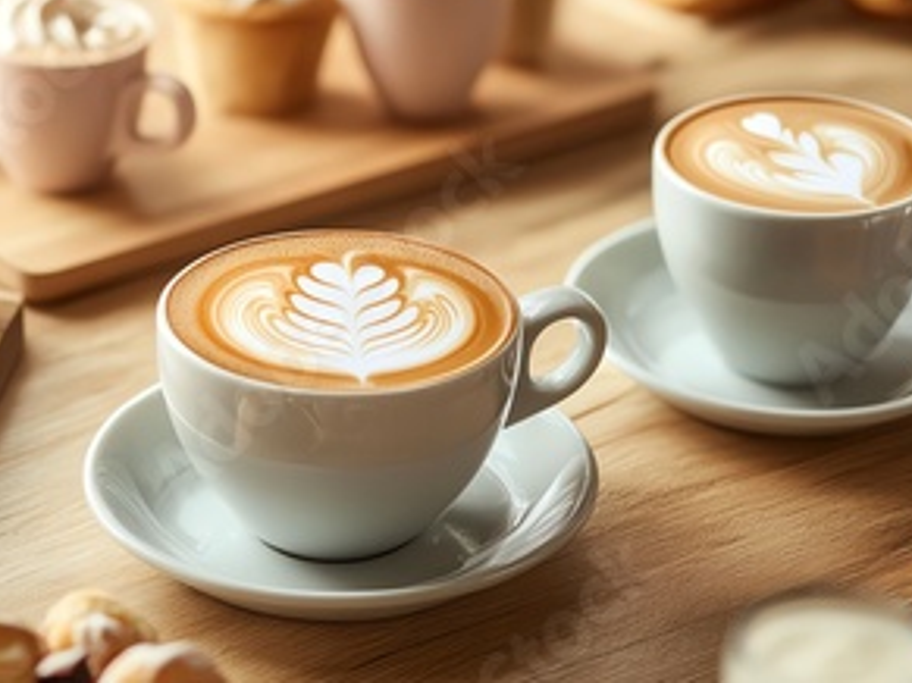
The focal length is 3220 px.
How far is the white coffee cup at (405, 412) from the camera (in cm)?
96.1
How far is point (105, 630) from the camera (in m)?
0.911
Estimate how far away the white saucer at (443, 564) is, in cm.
99.3
